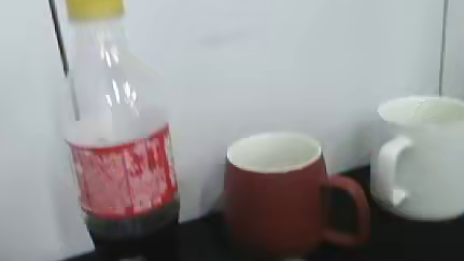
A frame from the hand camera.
### If my eyes are on the handle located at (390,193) and I'm where the camera is, should I glance right or left to spot the cup?
Left.

### To tow the handle toward the nearer side edge of the picture, do you pull it left?
No.

### Moving leftward in the image from the cup, is the gripper heading away from or toward the white mug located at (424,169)?
Away from.

